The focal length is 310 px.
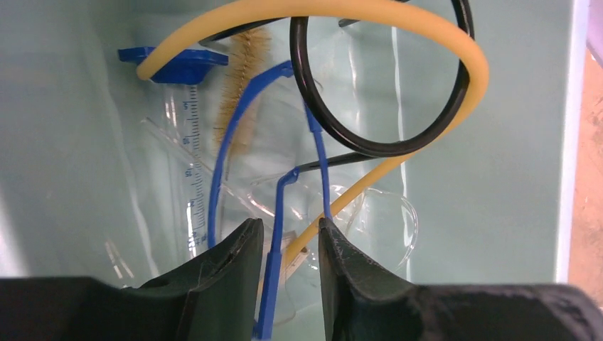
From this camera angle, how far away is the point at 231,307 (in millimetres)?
90

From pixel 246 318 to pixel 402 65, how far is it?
183 mm

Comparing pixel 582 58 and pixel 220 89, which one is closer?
pixel 582 58

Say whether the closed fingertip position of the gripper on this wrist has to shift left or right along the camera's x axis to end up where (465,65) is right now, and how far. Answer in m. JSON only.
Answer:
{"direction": "right", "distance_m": 0.068}

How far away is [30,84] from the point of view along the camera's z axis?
0.446 ft

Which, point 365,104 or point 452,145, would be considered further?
point 365,104

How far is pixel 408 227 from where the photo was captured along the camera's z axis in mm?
239

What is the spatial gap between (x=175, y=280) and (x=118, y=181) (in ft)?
0.47

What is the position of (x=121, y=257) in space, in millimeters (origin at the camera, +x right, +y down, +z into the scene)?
(-124, 57, 203)

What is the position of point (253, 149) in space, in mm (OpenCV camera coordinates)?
(-39, -18, 227)

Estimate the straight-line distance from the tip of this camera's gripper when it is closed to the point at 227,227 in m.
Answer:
0.10

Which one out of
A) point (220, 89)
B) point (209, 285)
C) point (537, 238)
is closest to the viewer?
point (209, 285)

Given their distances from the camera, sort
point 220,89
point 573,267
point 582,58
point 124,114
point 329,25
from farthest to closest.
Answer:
point 573,267
point 329,25
point 220,89
point 124,114
point 582,58

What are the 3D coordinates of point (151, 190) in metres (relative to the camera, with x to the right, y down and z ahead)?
(-0.105, 0.012, 0.206)

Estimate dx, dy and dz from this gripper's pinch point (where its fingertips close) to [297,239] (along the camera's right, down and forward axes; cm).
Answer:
(0.2, 2.0, 5.7)

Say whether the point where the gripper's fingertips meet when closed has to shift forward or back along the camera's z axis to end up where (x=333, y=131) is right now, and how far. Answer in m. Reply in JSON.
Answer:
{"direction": "back", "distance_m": 0.041}

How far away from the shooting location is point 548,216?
14.5 centimetres

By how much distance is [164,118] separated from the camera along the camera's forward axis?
0.663 ft

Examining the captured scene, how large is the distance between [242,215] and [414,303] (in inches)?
8.04

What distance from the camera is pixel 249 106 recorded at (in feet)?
0.72

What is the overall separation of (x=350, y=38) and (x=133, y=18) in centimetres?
14.9

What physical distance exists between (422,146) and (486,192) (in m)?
0.08

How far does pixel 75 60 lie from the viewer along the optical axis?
0.15 meters

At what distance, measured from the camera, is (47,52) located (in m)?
0.14

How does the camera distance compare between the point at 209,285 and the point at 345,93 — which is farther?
the point at 345,93

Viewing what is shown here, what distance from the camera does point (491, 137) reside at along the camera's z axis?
16.3 centimetres

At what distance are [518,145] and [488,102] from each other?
0.03 metres
